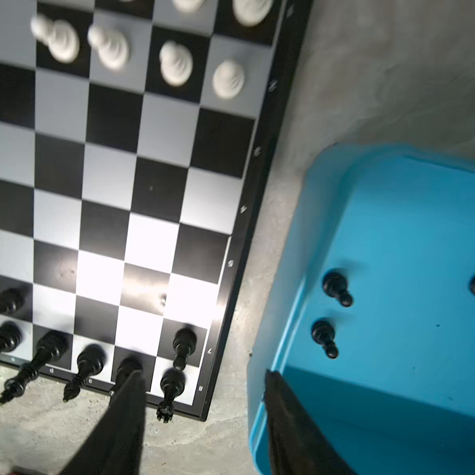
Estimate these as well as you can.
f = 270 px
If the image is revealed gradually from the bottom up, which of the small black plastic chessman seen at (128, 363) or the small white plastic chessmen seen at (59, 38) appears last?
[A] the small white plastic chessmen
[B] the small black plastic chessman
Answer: A
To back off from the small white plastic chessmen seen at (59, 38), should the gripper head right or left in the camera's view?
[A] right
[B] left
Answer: A
